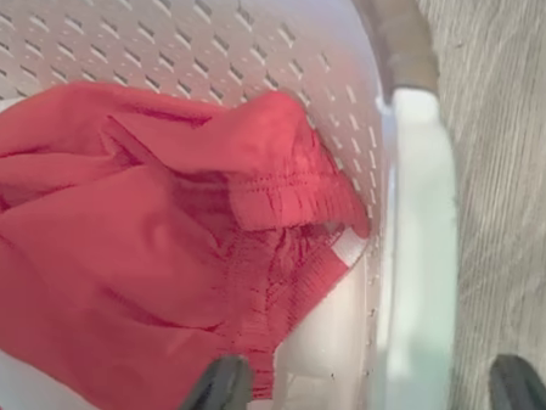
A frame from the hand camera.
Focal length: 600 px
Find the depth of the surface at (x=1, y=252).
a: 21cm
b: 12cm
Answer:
a: 21cm
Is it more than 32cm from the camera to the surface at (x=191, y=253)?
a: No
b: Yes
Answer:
a: No
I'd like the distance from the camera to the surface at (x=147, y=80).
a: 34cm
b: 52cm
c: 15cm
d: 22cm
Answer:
d: 22cm
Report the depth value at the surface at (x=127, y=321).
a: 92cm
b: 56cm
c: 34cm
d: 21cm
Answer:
d: 21cm
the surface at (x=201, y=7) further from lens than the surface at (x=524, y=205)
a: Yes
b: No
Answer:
b: No
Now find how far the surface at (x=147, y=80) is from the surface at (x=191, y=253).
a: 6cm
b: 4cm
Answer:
a: 6cm
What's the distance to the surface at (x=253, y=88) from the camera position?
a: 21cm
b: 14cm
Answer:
a: 21cm
